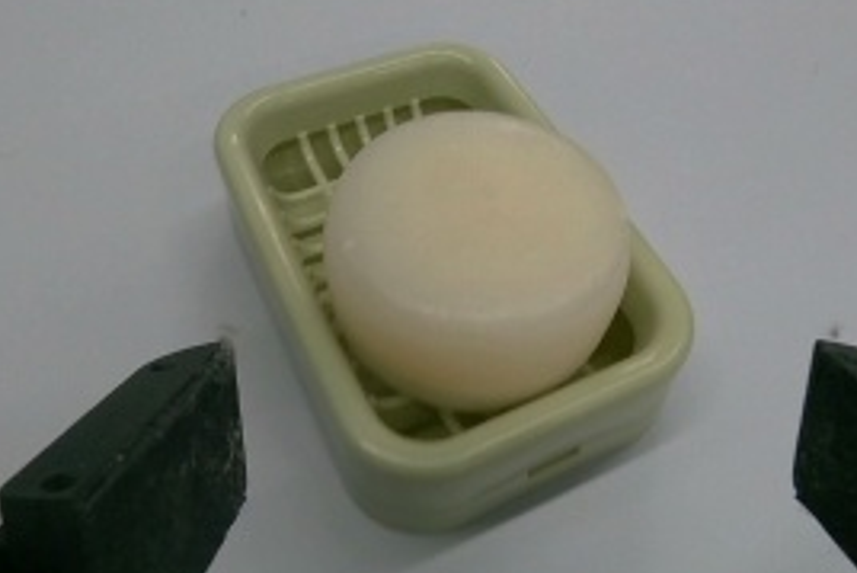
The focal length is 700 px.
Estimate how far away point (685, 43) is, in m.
0.26
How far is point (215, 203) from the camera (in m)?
0.21
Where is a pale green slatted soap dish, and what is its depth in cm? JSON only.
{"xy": [251, 132], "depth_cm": 18.3}
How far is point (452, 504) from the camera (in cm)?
14.9
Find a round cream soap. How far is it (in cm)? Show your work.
Pixel: (474, 251)
Endpoints: (332, 190), (607, 327)
Span in pixels = √((607 − 332)² + (327 − 190)²) = 307 px
Physical span ≈ 6.7 cm
Depth = focal length × physical span / span in pixels = 700 × 6.7 / 307 = 15.3 cm
